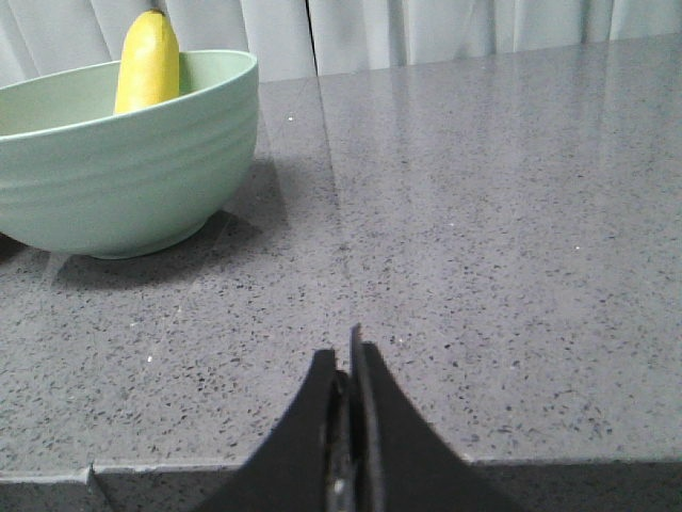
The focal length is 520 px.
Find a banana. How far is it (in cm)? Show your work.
Position in the image: (150, 59)
Edge pixels: (122, 60), (178, 60)
Apparent size = 178 − 122 = 56 px
True size ≈ 3.9 cm
Depth = focal length × true size / apparent size = 520 × 3.9 / 56 = 36.2 cm
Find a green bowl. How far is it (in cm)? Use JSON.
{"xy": [98, 184], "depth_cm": 27.2}
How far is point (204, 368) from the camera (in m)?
0.235
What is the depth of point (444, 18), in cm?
69.4
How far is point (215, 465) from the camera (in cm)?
19.0
